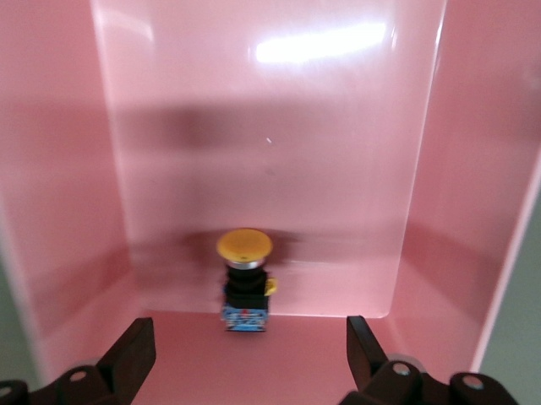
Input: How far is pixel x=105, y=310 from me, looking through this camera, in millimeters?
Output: Approximately 260 millimeters.
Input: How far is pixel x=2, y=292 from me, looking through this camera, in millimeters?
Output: Approximately 301 millimeters.
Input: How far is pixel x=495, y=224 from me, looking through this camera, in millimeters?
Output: Approximately 161 millimeters.
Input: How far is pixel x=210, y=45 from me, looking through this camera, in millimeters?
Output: Approximately 220 millimeters.
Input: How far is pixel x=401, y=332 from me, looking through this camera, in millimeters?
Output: Approximately 261 millimeters.
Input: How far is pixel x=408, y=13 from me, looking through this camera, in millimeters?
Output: Approximately 208 millimeters.
